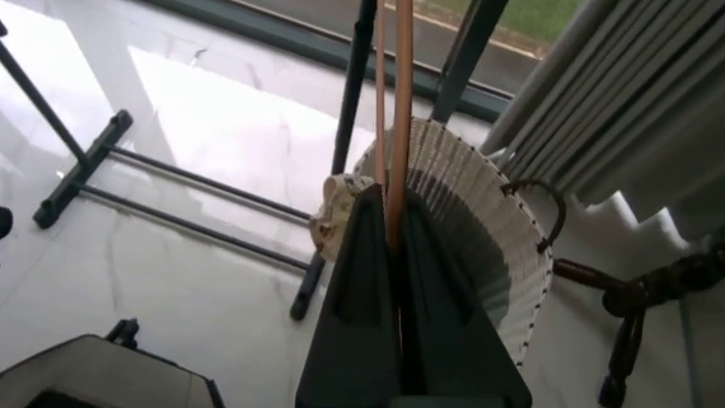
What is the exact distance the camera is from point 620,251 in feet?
4.299

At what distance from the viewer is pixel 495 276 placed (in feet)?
3.015

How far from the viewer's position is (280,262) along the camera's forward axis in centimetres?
112.6

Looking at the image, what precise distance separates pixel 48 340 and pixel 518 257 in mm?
1086

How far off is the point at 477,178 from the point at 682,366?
0.914 metres

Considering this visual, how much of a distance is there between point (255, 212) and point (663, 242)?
1.311 metres

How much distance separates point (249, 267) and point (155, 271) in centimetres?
24.3

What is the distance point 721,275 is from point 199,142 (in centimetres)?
134.6

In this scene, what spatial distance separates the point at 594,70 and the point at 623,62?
0.060 meters

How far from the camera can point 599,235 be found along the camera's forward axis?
51.98 inches

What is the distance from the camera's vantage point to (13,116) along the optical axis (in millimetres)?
1204

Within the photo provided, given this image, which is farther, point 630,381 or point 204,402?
point 630,381

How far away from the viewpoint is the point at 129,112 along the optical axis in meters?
1.264

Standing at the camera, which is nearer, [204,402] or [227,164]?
[204,402]

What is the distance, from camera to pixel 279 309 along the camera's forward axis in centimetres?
107.1

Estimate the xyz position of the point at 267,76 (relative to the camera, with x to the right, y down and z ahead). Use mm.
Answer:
(-329, -441, 1424)

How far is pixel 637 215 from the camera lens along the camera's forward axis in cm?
134.1

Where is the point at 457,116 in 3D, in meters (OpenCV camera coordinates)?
(0.333, -0.309, 1.463)

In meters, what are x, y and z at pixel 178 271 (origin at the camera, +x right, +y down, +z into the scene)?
(-0.486, 0.178, 1.071)

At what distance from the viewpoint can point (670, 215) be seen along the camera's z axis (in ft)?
4.507

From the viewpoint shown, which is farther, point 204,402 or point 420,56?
point 420,56
